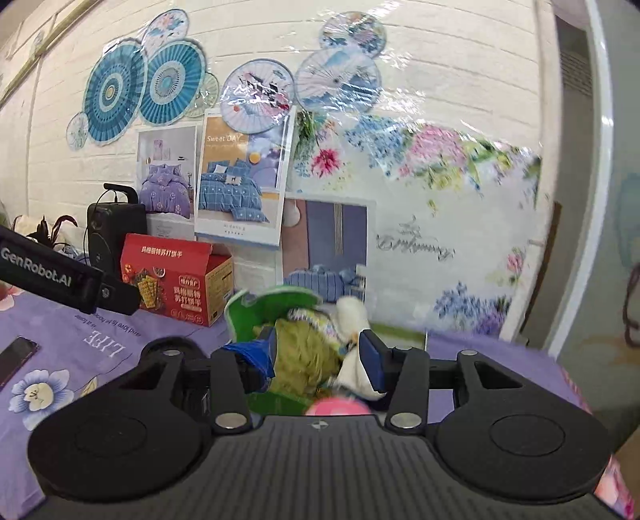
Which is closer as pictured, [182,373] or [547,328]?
[182,373]

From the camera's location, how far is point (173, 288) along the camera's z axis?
524mm

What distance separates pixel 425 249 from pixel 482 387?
0.474m

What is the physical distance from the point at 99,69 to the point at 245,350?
985mm

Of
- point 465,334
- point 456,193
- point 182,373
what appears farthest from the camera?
point 465,334

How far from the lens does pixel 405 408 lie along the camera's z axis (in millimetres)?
61

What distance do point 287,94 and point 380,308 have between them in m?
0.450

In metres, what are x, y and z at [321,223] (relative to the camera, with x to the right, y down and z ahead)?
(0.001, -0.066, 0.531)

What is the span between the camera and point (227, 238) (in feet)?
1.921

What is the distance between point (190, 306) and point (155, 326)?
0.083 m

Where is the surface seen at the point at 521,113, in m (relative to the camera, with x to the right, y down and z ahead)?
(0.374, -0.275, 0.414)

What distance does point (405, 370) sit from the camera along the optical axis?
7.9 centimetres

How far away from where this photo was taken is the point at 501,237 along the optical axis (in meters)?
0.474

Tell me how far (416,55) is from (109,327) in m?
0.781

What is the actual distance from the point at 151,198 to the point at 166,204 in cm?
5.0

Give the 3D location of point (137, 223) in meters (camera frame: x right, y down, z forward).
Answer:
(-0.423, -0.086, 0.594)

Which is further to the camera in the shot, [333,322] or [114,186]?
[114,186]

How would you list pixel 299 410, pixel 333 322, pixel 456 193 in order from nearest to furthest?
pixel 299 410 → pixel 333 322 → pixel 456 193

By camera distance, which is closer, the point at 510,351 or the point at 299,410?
the point at 299,410

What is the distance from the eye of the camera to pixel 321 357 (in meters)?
0.365

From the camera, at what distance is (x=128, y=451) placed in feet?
0.129

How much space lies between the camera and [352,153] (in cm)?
50.2

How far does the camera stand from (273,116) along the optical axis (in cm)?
51.7
